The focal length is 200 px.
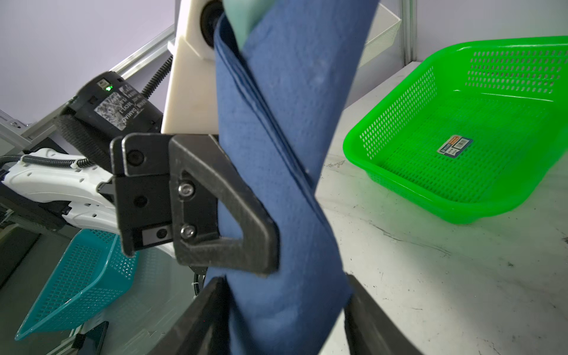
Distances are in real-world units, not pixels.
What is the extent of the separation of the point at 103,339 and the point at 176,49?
28.19 inches

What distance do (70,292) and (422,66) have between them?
1141 millimetres

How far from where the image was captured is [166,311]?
470 millimetres

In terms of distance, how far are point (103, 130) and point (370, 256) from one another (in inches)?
15.41

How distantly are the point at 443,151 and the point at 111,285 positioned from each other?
0.849 m

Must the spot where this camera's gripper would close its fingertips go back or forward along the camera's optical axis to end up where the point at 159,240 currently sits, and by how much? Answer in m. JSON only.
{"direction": "forward", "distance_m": 0.028}

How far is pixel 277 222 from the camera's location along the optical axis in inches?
2.48

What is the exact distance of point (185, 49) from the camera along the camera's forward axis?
105 millimetres

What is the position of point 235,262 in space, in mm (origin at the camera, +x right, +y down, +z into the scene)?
(-17, 32, 75)

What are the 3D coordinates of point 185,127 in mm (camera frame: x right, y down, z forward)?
(-60, -27, 126)

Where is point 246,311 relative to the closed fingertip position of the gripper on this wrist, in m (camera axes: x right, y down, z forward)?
(-0.012, 0.000, -0.017)

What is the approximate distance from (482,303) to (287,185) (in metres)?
0.360

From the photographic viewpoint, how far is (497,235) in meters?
0.290

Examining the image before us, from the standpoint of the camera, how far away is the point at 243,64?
7.1cm

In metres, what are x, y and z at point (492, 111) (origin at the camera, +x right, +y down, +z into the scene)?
(0.435, -0.115, 0.407)

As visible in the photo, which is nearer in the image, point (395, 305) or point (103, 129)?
point (103, 129)

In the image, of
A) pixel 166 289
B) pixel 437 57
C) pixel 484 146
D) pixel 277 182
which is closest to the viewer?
pixel 277 182

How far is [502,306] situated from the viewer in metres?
0.248

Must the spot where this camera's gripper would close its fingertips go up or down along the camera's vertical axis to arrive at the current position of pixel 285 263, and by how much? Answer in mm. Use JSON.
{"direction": "up", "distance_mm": 24}

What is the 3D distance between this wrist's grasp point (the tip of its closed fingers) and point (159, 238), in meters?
0.079

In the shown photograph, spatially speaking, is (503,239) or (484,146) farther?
(484,146)

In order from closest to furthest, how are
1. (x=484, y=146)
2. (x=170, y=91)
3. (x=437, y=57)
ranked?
(x=170, y=91) < (x=484, y=146) < (x=437, y=57)

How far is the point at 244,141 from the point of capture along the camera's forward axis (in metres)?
0.072

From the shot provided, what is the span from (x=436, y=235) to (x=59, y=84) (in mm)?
803

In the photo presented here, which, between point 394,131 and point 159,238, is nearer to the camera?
point 159,238

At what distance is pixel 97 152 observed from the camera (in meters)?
0.156

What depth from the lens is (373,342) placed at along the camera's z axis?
2.49 inches
